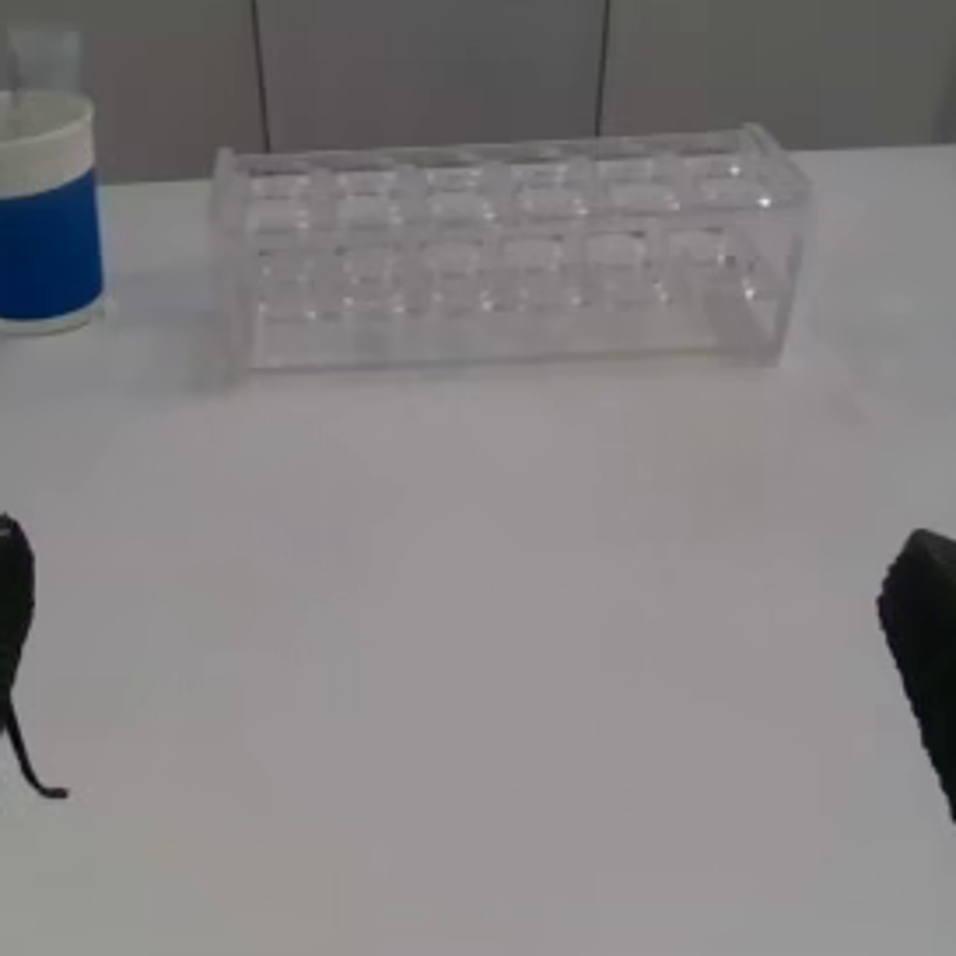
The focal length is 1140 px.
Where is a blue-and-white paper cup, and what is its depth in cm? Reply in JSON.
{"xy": [15, 183], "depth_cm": 48.1}
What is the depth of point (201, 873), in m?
0.299
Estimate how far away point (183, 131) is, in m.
1.323
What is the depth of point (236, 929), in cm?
28.6
